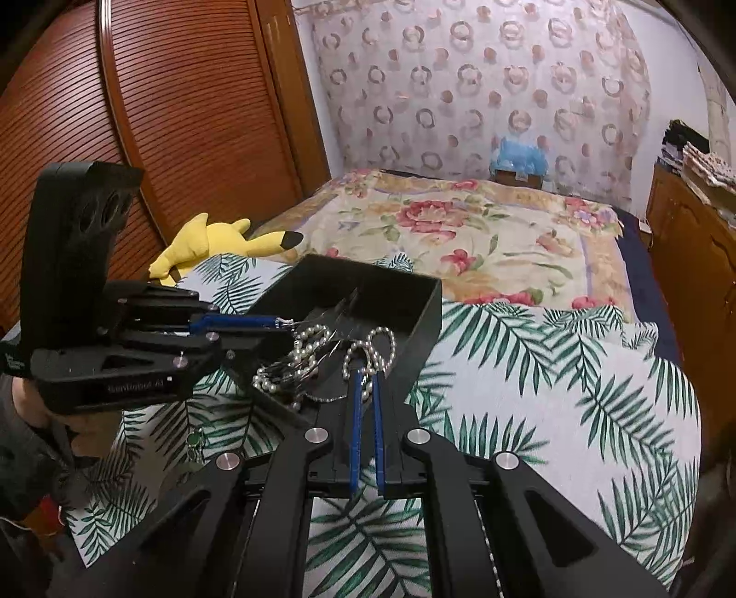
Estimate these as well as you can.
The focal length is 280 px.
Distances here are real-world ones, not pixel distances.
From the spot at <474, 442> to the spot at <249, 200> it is 119.4cm.
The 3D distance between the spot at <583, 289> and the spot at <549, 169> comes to 129.9cm.
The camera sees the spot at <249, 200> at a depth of 105.9cm.
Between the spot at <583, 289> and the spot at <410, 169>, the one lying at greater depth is the spot at <410, 169>.
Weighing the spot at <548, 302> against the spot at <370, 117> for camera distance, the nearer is the spot at <548, 302>.
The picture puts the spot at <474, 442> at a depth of 16.1cm.
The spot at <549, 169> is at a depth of 136.8cm.
